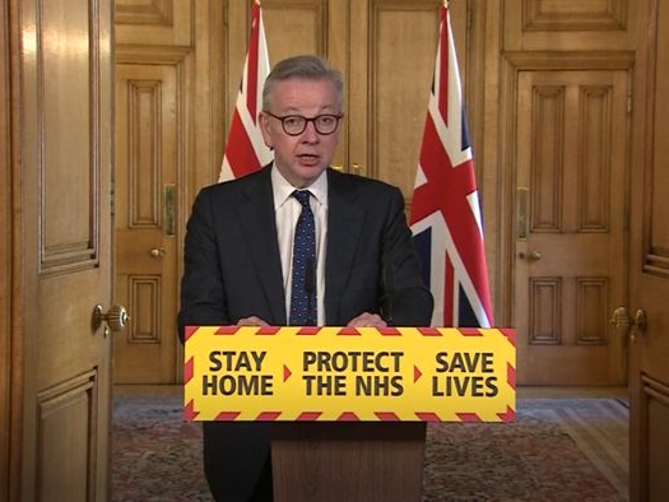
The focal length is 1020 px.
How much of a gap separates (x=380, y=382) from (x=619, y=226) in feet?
17.7

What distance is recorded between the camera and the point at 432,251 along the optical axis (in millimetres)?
4862

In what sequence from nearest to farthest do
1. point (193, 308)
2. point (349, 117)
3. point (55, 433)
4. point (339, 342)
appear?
point (339, 342) → point (193, 308) → point (55, 433) → point (349, 117)

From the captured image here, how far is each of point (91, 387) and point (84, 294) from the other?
26 centimetres

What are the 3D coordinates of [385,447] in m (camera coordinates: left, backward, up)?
(-0.08, -1.55, -0.30)

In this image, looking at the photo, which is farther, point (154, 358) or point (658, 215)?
point (154, 358)

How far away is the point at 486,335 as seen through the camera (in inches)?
55.9

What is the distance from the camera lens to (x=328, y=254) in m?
2.10

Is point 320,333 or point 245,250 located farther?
point 245,250

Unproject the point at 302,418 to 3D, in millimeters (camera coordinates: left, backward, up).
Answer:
(44, -1420, -232)

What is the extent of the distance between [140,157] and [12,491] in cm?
434

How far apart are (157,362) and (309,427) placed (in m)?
5.06

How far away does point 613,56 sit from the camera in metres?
6.41

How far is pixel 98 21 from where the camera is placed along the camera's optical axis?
110 inches

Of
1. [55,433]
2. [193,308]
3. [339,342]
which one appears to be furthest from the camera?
[55,433]

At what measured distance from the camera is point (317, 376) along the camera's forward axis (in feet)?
4.63

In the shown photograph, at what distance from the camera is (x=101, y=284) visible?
9.25ft

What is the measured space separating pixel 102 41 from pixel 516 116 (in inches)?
158

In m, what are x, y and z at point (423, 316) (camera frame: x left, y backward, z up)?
(-0.18, -2.04, -0.13)

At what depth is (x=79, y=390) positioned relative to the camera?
2674mm

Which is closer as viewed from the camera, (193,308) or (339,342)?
(339,342)

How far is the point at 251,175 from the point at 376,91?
424 cm

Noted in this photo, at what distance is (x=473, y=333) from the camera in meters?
1.43
